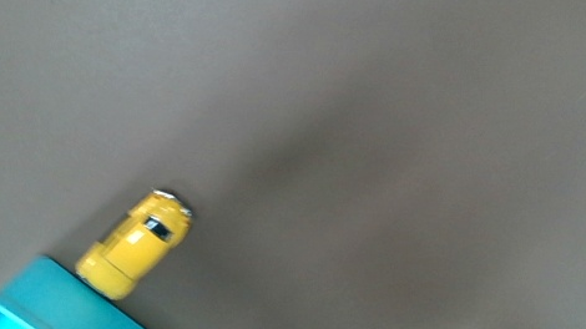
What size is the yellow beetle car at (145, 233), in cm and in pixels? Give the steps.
Physical span ≈ 10.5 cm
Endpoints: (93, 287), (179, 200)
Apparent span = √((179 − 93)² + (287 − 200)²) = 122 px
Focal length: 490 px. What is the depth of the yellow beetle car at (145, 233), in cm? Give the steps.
Depth = focal length × physical span ÷ apparent span = 490 × 10.5 ÷ 122 = 42.2 cm
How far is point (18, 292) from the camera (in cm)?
35.3
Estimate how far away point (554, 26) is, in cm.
42.2
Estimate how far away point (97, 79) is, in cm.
38.8
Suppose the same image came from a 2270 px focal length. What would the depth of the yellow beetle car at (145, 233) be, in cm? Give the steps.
Depth = focal length × physical span ÷ apparent span = 2270 × 10.5 ÷ 122 = 195.4 cm
